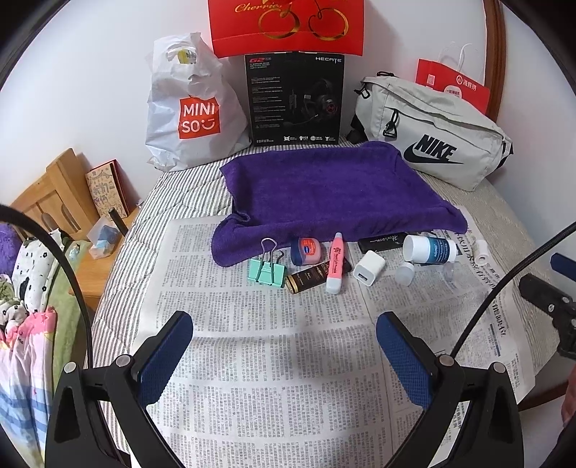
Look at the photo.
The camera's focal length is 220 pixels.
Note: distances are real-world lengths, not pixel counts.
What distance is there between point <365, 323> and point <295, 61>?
48.3 cm
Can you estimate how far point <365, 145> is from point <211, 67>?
35.3 cm
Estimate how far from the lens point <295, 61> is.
33.2 cm
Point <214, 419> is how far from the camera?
15.5 cm
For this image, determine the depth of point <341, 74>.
35.3 cm
